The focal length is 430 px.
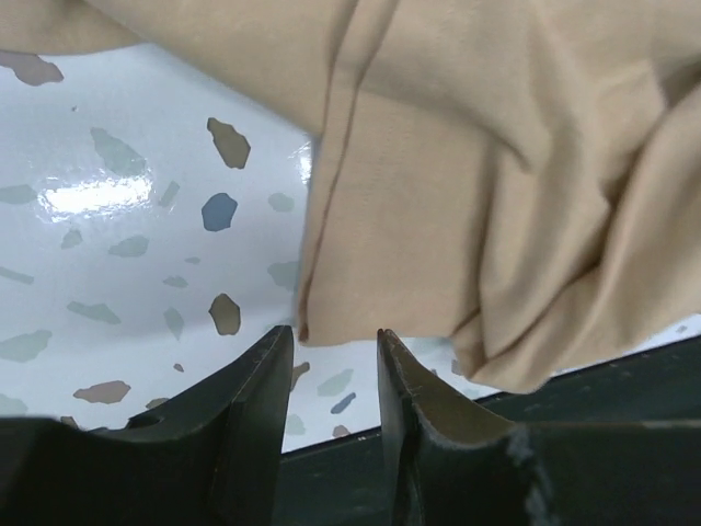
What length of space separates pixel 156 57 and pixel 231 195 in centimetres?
5.0

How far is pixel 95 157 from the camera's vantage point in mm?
141

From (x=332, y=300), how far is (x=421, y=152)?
7.2 centimetres

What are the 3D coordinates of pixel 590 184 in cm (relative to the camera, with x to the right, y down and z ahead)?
(9.3, -3.3, 17.0)

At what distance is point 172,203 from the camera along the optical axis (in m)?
0.154

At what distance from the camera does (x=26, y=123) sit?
0.132m

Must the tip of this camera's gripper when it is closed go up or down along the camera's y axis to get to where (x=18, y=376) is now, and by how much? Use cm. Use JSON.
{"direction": "down", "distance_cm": 1.9}

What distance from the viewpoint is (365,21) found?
0.137m

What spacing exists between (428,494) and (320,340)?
0.143m

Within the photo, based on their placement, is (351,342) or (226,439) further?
(351,342)

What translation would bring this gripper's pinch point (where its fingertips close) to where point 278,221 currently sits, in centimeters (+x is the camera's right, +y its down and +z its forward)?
(-2.3, -4.2, 2.0)

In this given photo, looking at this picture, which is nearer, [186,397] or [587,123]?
[186,397]

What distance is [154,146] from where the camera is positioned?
0.145 m

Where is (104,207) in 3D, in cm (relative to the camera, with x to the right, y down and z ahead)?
(-8.9, -2.1, 14.9)

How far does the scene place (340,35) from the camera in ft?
0.464

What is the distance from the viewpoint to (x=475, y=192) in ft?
0.581

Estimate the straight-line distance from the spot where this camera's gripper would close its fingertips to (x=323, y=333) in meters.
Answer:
0.046

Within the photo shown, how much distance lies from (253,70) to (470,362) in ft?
0.513

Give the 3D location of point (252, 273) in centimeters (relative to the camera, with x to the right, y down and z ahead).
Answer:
(-4.3, 0.3, 17.5)

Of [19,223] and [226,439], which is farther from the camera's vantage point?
[19,223]

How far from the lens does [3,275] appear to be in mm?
149

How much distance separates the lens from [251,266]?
173 mm

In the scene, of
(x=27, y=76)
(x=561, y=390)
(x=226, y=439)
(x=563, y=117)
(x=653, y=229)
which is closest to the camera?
(x=226, y=439)

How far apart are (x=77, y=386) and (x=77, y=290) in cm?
4.5

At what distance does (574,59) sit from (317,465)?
223 millimetres

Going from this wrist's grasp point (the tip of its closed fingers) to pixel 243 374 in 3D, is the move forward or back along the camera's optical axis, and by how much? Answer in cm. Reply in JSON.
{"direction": "back", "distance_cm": 4.9}

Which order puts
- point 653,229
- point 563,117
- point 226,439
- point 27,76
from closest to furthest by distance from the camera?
point 226,439 → point 27,76 → point 563,117 → point 653,229
